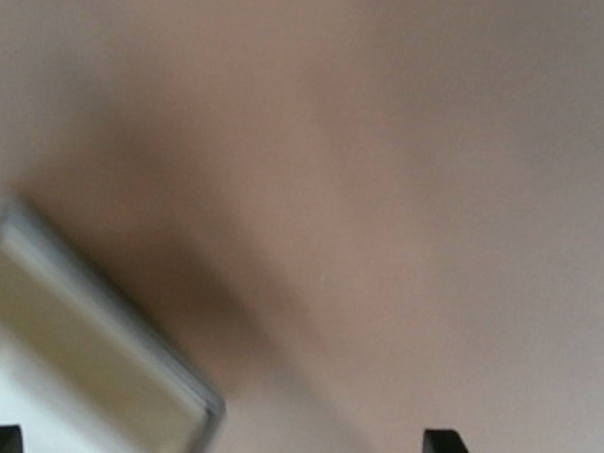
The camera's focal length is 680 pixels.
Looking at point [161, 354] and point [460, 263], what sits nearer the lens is point [460, 263].
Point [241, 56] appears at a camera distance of 315 millimeters.
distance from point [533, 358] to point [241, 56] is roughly 237 millimeters
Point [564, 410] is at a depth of 419 millimeters.
